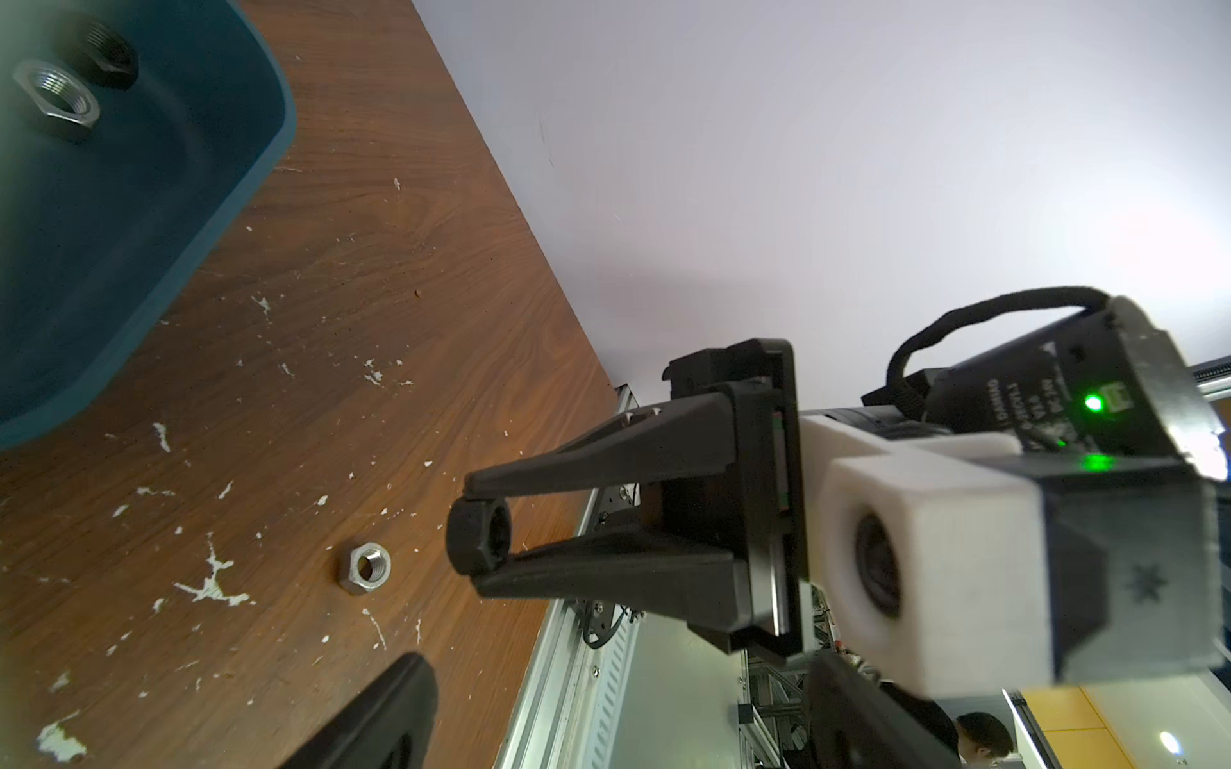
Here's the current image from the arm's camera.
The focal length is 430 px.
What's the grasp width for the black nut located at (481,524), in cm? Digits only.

1.8

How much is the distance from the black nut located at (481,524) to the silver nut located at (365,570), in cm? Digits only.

17.2

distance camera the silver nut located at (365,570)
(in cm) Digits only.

24.7

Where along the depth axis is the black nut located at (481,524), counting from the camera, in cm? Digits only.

12.1

